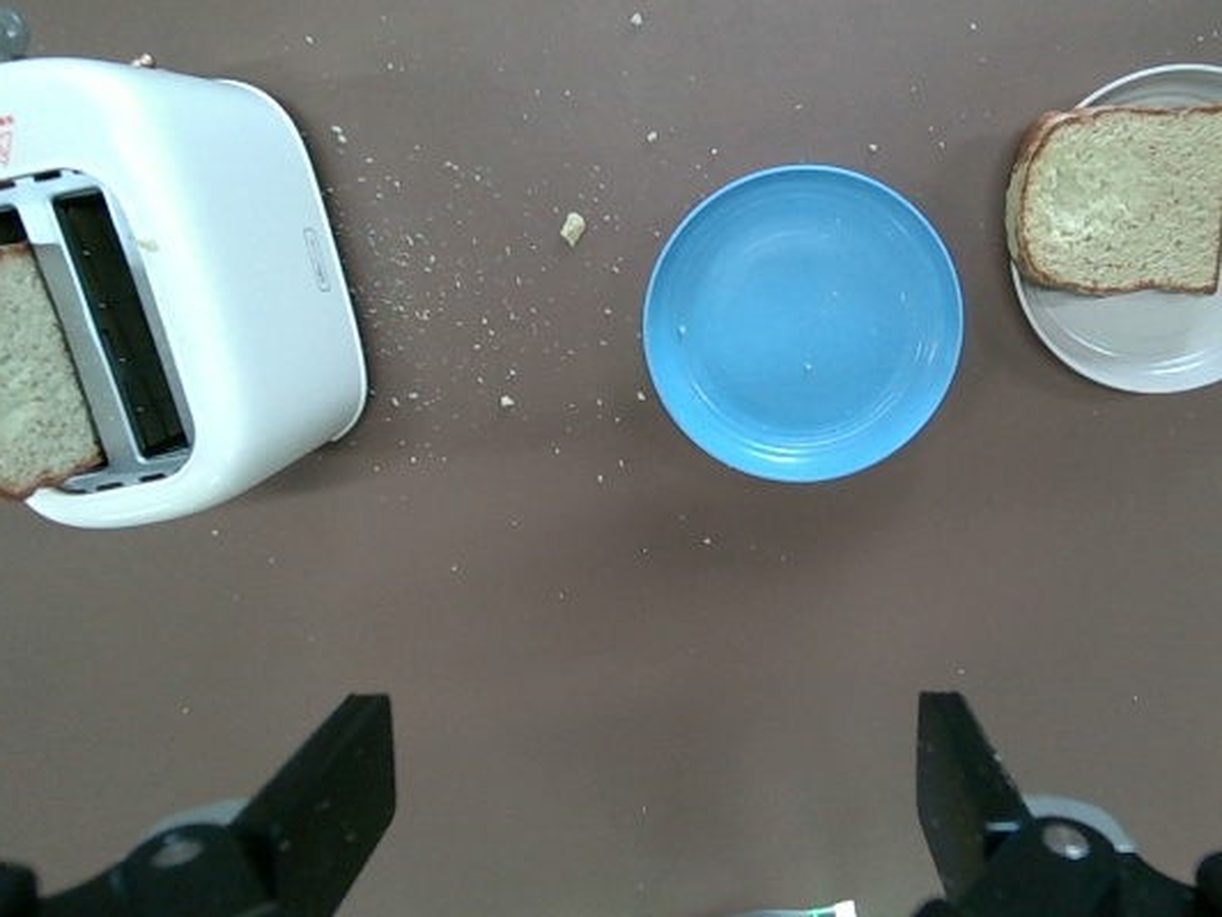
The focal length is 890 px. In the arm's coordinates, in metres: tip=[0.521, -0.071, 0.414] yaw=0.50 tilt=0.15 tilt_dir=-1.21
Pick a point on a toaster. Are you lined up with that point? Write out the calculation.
Toaster: at (159, 191)
Going straight down, the gripper lands at: (712, 320)
Gap right in the image ≈ -0.247 m
Gap up in the image ≈ 0.090 m
Image right, in the arm's axes = (cos(yaw), sin(yaw)) = (cos(0.50), sin(0.50)) = (0.878, 0.479)
Image up, in the arm's axes = (-sin(yaw), cos(yaw)) = (-0.479, 0.878)
Move = gap right × image right + gap up × image up = -0.247 × (0.878, 0.479) + 0.090 × (-0.479, 0.878) = (-0.260, -0.039) m
Target = tip + move = (0.521, -0.071) + (-0.260, -0.039) = (0.261, -0.110) m
Distance to move = √((-0.260)² + (-0.039)²) = 0.263 m
Lined up (within 0.02 m)? 0.263 ≥ 0.02, so no
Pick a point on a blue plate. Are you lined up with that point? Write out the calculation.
Blue plate: at (802, 329)
Going straight down, the gripper lands at: (712, 320)
Gap right in the image ≈ 0.058 m
Gap up in the image ≈ -0.007 m
Image right, in the arm's axes = (cos(yaw), sin(yaw)) = (cos(0.50), sin(0.50)) = (0.878, 0.479)
Image up, in the arm's axes = (-sin(yaw), cos(yaw)) = (-0.479, 0.878)
Move = gap right × image right + gap up × image up = 0.058 × (0.878, 0.479) + (-0.007) × (-0.479, 0.878) = (0.054, 0.022) m
Target = tip + move = (0.521, -0.071) + (0.054, 0.022) = (0.575, -0.049) m
Distance to move = √(0.054² + 0.022²) = 0.058 m
Lined up (within 0.02 m)? 0.058 ≥ 0.02, so no
